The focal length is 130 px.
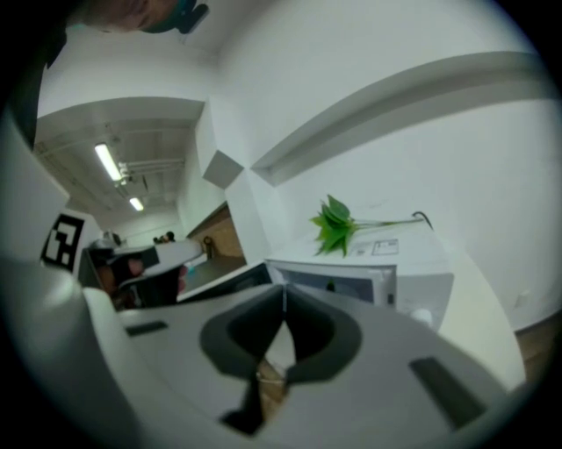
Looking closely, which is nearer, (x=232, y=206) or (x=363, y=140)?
(x=363, y=140)

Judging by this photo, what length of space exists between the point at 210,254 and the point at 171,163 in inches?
85.54

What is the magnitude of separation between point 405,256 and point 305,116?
1.993 ft

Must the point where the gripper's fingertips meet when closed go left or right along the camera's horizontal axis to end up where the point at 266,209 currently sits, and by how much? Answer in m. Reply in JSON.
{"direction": "left", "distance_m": 0.110}

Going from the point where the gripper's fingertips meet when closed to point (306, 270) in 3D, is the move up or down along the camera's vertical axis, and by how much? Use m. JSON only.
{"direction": "down", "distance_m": 0.062}

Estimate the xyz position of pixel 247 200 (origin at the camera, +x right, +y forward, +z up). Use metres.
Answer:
(-0.249, 0.858, 0.144)

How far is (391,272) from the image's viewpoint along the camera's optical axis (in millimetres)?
168

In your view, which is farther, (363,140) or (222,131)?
(222,131)

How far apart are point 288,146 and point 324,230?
57.3 cm

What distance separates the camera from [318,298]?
3.02 inches

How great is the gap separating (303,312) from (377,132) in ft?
2.27

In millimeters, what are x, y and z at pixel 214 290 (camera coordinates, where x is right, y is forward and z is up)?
(-186, 306, -184)

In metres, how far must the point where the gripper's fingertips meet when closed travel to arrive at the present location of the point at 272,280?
0.32

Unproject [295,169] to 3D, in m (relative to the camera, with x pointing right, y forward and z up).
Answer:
(0.067, 0.774, 0.320)

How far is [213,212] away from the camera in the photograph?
5.413 feet

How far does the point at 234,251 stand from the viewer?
177.6cm

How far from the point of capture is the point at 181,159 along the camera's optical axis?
7.630ft

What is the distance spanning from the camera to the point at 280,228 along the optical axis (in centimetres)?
90.9

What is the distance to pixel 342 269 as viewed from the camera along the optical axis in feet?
0.76

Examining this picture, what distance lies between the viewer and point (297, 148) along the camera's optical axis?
0.72m

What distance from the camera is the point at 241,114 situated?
731 millimetres

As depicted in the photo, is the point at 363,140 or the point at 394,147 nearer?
the point at 394,147

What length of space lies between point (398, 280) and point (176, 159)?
3.59 meters

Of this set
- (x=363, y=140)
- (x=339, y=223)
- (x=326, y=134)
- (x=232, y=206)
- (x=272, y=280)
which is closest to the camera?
(x=339, y=223)

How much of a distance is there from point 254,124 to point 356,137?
0.58 metres

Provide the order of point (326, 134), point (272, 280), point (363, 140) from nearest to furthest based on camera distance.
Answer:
point (272, 280)
point (363, 140)
point (326, 134)

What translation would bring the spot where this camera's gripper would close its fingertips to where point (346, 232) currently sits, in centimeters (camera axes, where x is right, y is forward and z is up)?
(14.3, 16.8, 2.9)
